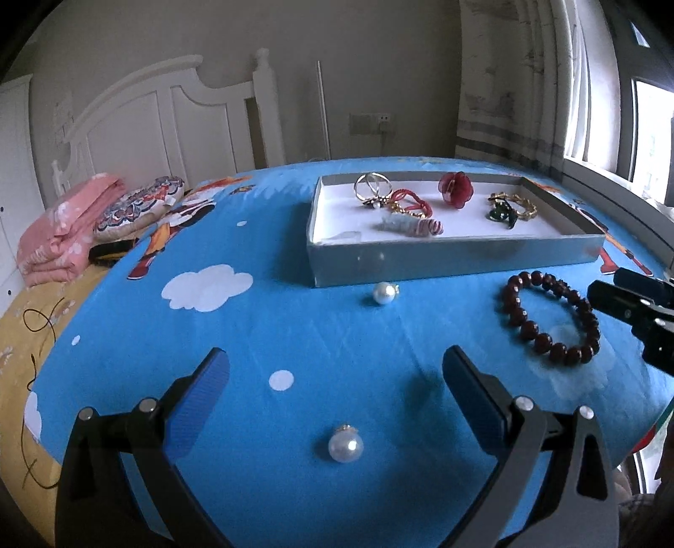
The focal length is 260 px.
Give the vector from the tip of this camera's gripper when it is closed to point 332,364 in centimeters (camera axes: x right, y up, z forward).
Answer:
(-0.1, -1.0, -0.2)

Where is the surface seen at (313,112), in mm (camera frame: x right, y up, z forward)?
(-85, 615, 825)

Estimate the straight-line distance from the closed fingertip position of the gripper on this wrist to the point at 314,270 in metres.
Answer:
0.057

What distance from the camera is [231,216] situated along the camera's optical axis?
0.315m

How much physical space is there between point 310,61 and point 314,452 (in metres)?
1.062

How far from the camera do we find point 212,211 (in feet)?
1.125

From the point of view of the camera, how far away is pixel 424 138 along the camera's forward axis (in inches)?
34.54

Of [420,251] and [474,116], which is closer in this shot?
[420,251]

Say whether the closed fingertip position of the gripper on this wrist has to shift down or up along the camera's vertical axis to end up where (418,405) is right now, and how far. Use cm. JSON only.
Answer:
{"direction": "down", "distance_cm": 2.3}

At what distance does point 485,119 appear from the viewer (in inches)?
22.52

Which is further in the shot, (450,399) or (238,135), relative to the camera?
(238,135)

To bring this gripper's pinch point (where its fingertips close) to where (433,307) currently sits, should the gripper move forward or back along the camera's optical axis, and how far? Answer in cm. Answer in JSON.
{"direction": "forward", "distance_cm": 2.3}

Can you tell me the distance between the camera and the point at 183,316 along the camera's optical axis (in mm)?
166

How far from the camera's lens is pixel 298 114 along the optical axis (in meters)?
0.827

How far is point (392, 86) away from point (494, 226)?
2.789ft

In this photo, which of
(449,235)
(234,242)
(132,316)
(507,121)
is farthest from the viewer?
(507,121)

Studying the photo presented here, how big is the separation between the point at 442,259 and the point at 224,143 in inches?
39.52

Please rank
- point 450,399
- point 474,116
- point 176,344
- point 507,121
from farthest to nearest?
point 474,116 → point 507,121 → point 176,344 → point 450,399

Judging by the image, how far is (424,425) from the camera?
0.317ft

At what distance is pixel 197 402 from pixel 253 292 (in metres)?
0.109

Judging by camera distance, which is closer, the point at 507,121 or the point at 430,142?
the point at 507,121

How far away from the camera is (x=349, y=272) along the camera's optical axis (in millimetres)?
171

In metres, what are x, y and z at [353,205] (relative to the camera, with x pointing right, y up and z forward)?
(0.019, 0.082, 0.285)

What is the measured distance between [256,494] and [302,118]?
40.50 inches

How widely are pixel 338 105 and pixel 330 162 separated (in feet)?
1.704

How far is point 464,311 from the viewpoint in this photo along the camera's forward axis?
0.147 meters

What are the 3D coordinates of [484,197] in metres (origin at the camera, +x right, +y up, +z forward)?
(0.195, 0.106, 0.290)
